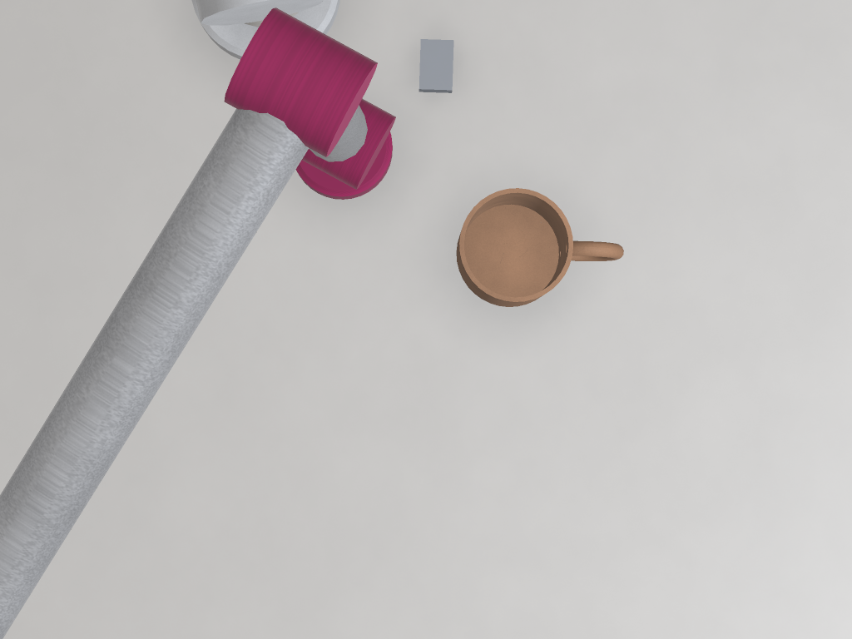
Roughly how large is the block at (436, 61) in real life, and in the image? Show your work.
Actual size: about 3.5 cm
Opposite edges: (435, 91), (437, 40)
Size in pixels = sqrt((437 - 435)^2 + (91 - 40)^2) = 51 px
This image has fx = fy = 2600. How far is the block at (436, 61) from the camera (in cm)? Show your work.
Distance = focal length * actual size / size in pixels = 2600 * 3.5 / 51 = 178.4 cm
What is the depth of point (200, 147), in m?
1.792
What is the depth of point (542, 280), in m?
1.787
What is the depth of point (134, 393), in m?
1.316
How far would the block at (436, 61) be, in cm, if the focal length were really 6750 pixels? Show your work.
Distance = focal length * actual size / size in pixels = 6750 * 3.5 / 51 = 463.2 cm
